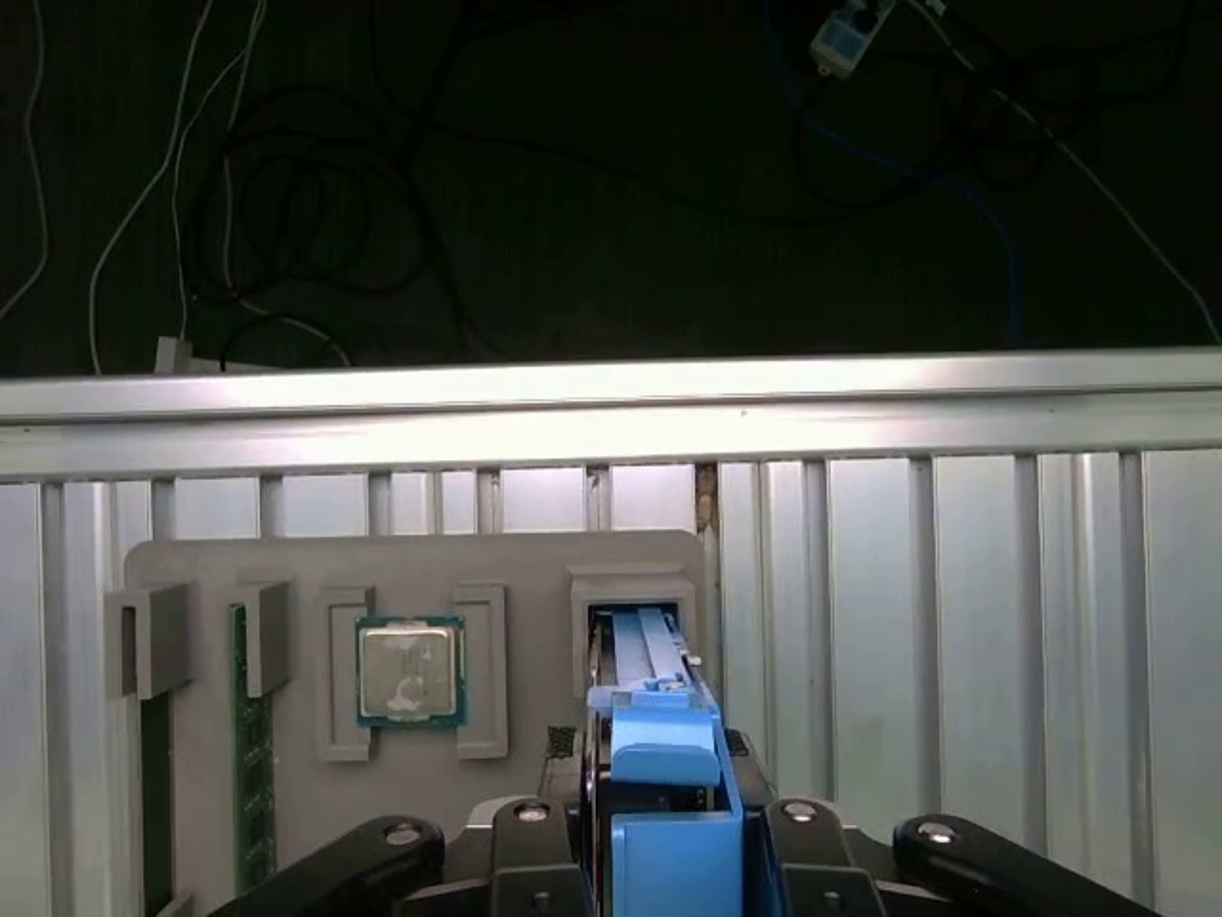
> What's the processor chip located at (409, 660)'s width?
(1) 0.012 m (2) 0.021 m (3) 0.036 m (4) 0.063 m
3
